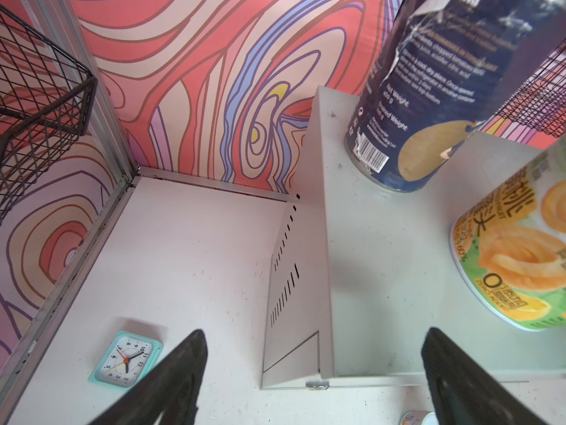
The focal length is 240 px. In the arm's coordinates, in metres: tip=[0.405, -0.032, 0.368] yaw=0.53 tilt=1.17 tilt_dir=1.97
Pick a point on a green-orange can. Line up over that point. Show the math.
Green-orange can: pixel (546, 250)
Spot straight below the gripper: (245, 398)
Offset right in the picture ≈ 0.095 m
Offset up in the picture ≈ 0.031 m
Picture right, in the arm's axes = (cos(yaw), sin(yaw)) = (cos(0.53), sin(0.53)) = (0.863, 0.506)
Picture up, in the arm's axes = (-sin(yaw), cos(yaw)) = (-0.506, 0.863)
Move = offset right * picture right + offset up * picture up = 0.095 * (0.863, 0.506) + 0.031 * (-0.506, 0.863) = (0.066, 0.075) m
Target = tip + move = (0.405, -0.032) + (0.066, 0.075) = (0.471, 0.043) m
Length of the move = sqrt(0.066^2 + 0.075^2) = 0.100 m
Already lined up (within 0.02 m)? 0.100 >= 0.02, so no
